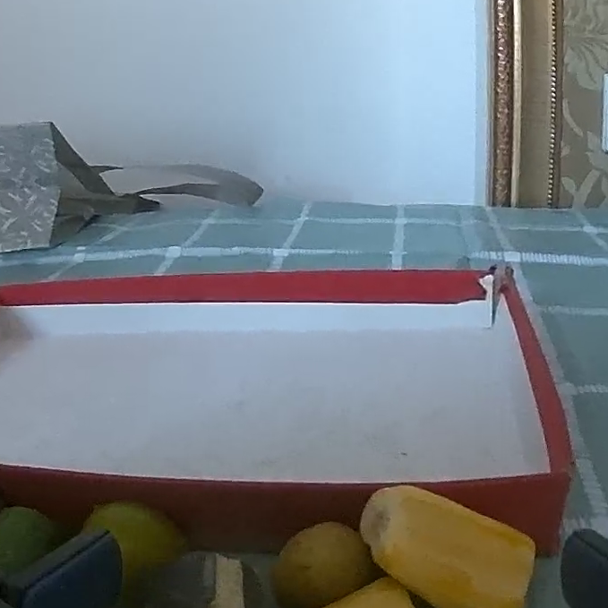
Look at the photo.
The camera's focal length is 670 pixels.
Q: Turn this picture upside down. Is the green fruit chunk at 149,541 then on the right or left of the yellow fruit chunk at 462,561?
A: right
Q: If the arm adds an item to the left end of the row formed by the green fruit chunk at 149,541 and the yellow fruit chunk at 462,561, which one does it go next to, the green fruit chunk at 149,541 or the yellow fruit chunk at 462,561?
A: the green fruit chunk
